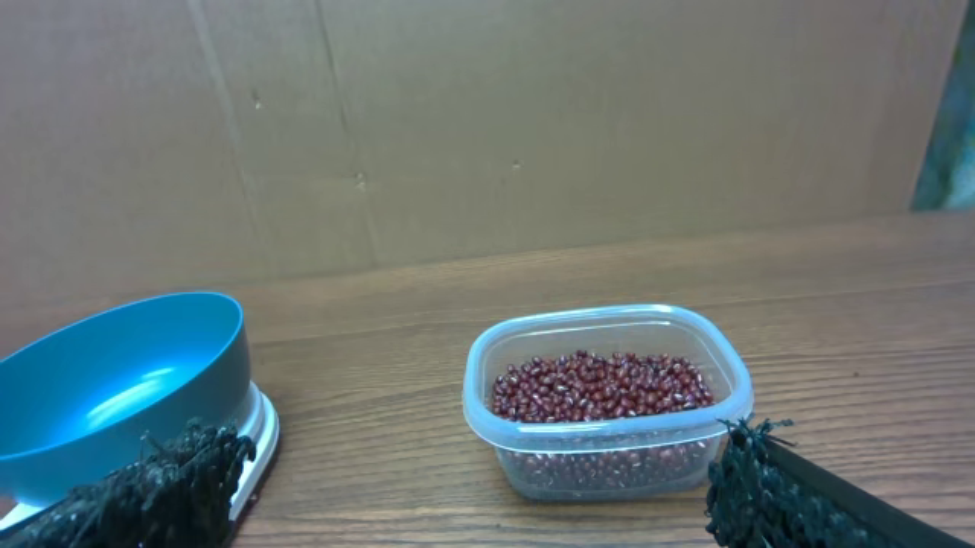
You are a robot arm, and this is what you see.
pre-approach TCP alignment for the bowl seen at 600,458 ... 6.0 cm to the right / 12.3 cm down
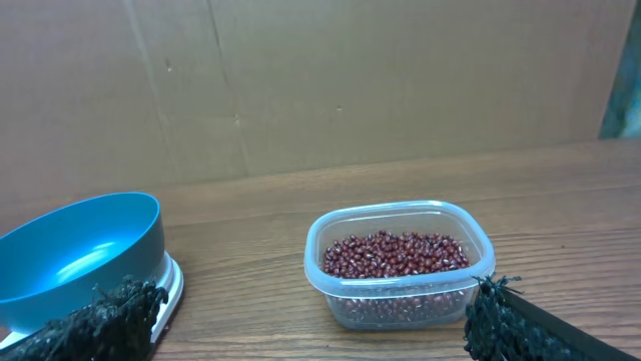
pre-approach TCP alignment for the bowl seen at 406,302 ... 6.9 cm to the right / 12.3 cm down
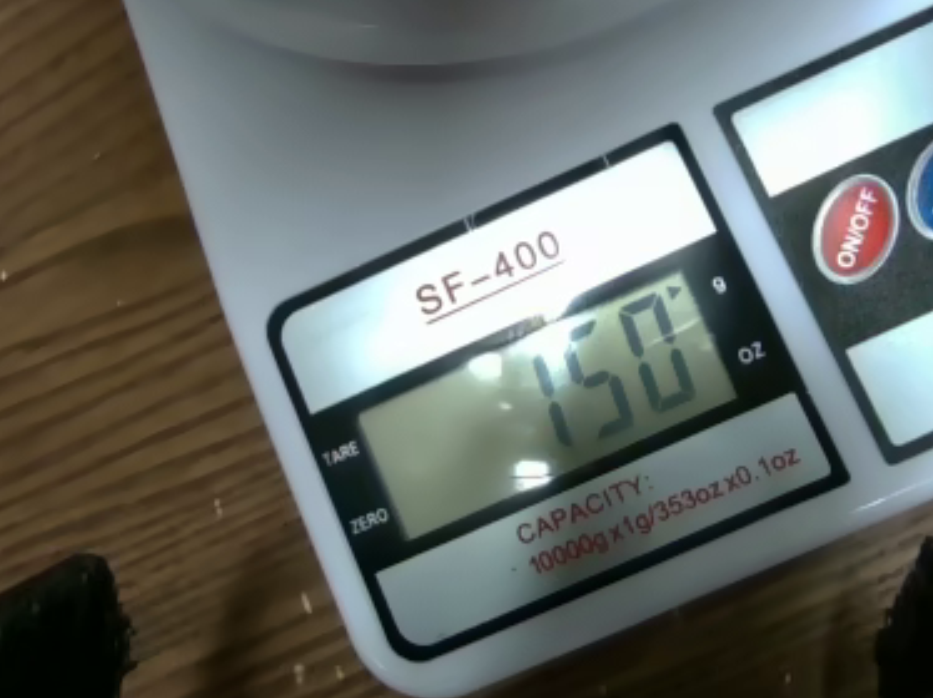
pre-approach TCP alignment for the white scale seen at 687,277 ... 2.4 cm to the right / 2.7 cm up
